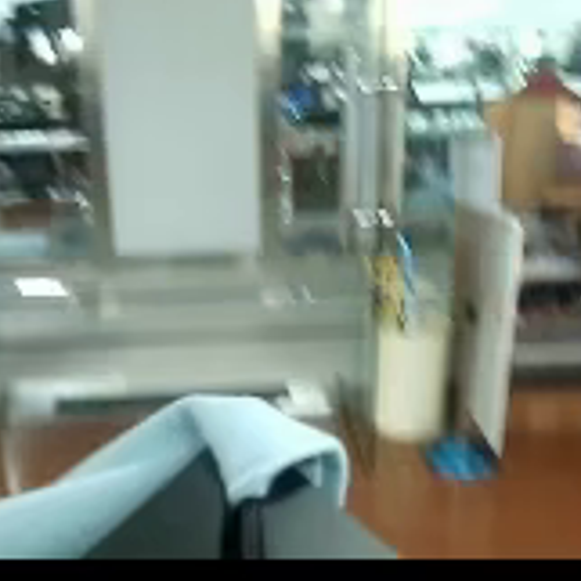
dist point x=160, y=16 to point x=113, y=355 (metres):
0.68
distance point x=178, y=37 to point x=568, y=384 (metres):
1.04
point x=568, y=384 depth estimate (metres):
1.74
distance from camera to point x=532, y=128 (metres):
1.60
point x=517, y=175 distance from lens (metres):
1.62
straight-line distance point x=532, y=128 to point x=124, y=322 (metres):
0.89
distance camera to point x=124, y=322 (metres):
1.70
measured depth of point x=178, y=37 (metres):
1.52
